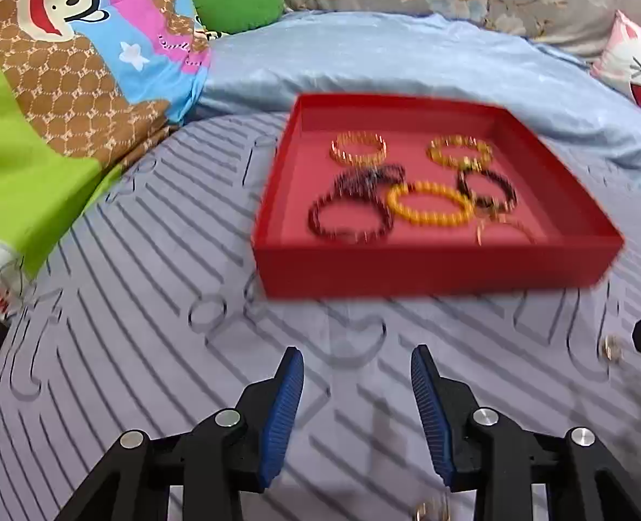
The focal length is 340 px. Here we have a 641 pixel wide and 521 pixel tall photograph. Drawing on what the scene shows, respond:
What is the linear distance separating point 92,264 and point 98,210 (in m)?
0.08

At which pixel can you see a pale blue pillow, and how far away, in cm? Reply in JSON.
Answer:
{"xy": [410, 61], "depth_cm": 49.8}

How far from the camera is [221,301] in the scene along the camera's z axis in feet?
0.68

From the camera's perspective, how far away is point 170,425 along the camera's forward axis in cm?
15.1

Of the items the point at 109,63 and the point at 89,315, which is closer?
the point at 89,315

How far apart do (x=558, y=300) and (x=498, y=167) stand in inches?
6.87

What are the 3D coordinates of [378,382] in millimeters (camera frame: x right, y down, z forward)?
(30, 64, 165)

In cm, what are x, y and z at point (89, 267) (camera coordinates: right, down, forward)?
(-19.5, 0.5, 23.2)

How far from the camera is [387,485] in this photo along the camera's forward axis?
128 mm

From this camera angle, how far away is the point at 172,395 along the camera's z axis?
0.534ft

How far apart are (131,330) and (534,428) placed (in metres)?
0.25

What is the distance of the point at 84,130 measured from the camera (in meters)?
0.32

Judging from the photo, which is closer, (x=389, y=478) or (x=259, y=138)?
(x=389, y=478)

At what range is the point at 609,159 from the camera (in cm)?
39.7

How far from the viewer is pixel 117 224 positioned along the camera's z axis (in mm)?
269

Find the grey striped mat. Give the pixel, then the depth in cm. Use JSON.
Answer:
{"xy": [149, 327], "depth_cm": 19.4}

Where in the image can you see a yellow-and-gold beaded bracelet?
[459,150]

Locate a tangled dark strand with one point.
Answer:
(372,175)

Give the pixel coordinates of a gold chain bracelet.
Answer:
(358, 148)

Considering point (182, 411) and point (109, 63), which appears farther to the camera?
point (109, 63)

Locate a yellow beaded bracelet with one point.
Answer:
(430, 205)

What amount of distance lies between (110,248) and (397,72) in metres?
0.45

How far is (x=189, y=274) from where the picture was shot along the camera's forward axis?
0.22 metres
